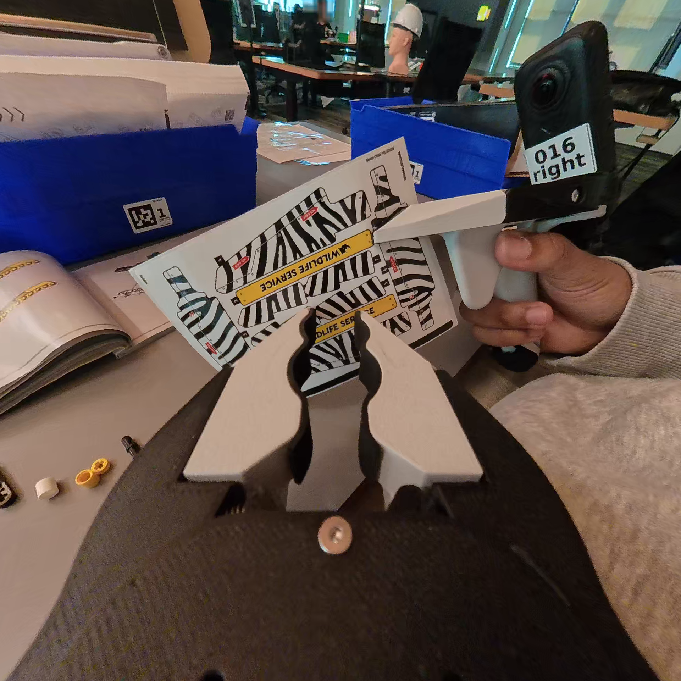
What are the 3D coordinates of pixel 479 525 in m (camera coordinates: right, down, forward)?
(0.027, 0.036, 0.055)

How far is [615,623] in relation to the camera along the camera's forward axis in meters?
0.04

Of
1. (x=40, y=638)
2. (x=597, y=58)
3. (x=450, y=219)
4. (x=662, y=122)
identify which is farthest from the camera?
(x=662, y=122)

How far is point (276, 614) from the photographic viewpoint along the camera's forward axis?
4.1 centimetres

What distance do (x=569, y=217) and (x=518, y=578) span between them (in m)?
0.19

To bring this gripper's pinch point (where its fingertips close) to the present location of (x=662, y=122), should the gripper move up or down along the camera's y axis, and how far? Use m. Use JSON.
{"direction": "up", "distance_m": 0.783}

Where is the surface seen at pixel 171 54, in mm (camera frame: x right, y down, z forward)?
(-217, -366, 366)

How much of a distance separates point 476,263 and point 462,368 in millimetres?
110

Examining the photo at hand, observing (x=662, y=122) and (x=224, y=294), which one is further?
(x=662, y=122)

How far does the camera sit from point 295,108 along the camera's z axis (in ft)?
7.26

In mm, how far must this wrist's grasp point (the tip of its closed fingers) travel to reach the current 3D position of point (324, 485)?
99

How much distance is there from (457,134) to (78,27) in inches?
18.37

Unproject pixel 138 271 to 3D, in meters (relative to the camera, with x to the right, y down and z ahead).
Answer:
(-0.090, -0.031, 0.127)

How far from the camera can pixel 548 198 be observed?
0.14m

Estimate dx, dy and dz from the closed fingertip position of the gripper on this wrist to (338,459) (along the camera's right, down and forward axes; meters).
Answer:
(-0.001, 0.087, 0.022)

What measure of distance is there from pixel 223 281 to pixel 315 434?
0.11 meters

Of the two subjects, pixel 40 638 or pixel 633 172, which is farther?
pixel 633 172

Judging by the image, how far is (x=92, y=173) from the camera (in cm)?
24.3

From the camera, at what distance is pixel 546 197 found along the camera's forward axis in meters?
0.14

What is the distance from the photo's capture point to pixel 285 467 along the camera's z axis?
69 millimetres

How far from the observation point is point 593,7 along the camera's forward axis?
4.31 meters

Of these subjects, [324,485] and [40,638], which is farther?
[324,485]

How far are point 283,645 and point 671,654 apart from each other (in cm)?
10.9

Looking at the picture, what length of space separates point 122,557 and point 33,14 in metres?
0.52

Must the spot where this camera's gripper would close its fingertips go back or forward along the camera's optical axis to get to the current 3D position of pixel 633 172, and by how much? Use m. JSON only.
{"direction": "forward", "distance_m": 3.338}

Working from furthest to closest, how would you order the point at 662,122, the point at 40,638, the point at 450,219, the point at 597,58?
the point at 662,122, the point at 597,58, the point at 450,219, the point at 40,638

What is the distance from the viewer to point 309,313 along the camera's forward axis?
127 millimetres
